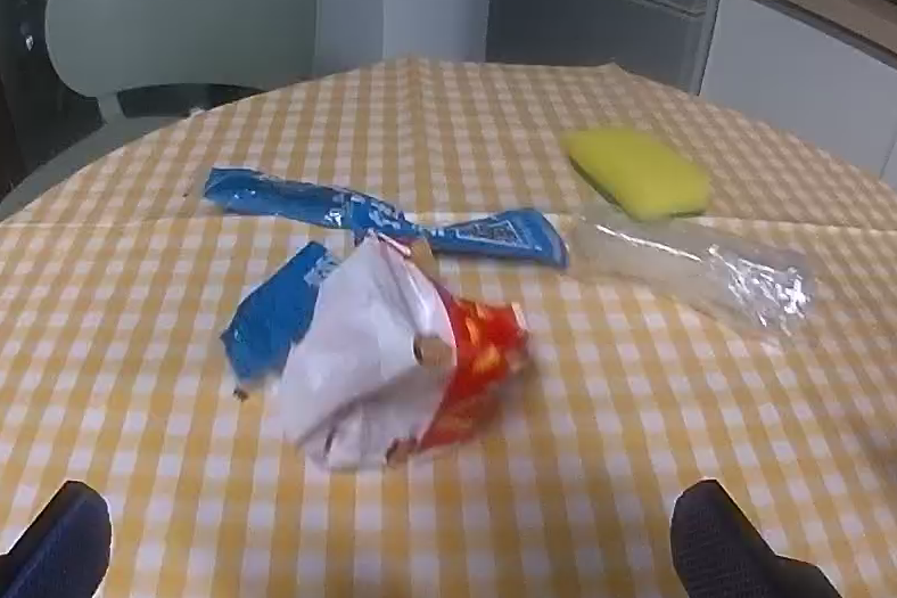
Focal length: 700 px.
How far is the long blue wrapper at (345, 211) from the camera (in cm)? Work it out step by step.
True size ≈ 20.5 cm
Edge pixels: (203, 191), (564, 242)
Size in the image = √((564 - 203)² + (242 - 191)²) = 365 px
Distance from the camera = focal length · true size / size in the image = 700 · 20.5 / 365 = 39.3 cm
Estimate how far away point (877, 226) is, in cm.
40.6
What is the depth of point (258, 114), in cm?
50.6
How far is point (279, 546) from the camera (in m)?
0.243
